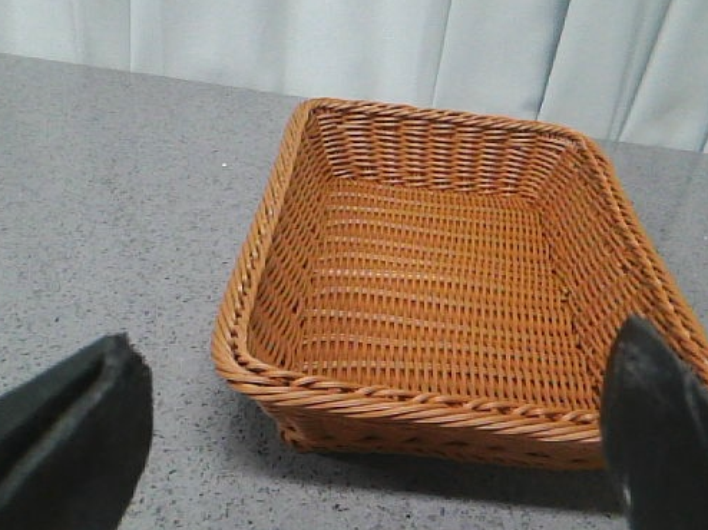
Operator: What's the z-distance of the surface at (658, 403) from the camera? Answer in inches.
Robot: 3.5 in
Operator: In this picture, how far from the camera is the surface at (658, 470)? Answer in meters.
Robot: 0.088 m
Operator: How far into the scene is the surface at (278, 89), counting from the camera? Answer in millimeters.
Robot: 750 mm
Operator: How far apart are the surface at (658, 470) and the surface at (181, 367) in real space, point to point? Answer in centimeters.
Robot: 33.6 cm
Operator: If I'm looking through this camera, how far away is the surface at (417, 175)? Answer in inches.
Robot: 22.8 in
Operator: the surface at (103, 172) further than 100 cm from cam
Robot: no
